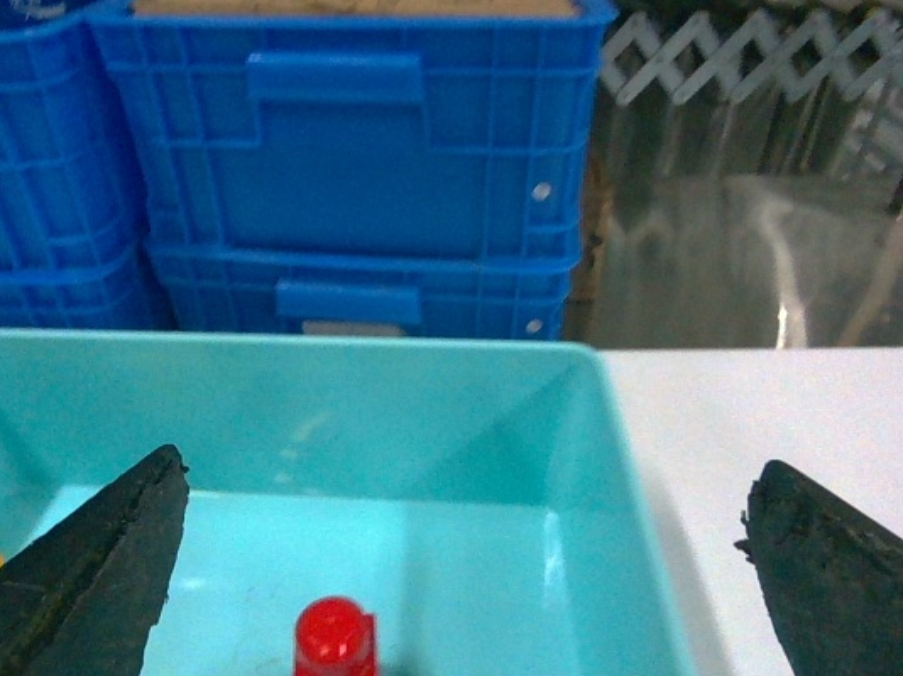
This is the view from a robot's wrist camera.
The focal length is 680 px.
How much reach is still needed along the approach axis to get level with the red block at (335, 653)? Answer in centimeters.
6.8 cm

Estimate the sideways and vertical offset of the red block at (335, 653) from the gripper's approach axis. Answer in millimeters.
35 mm left, 148 mm down

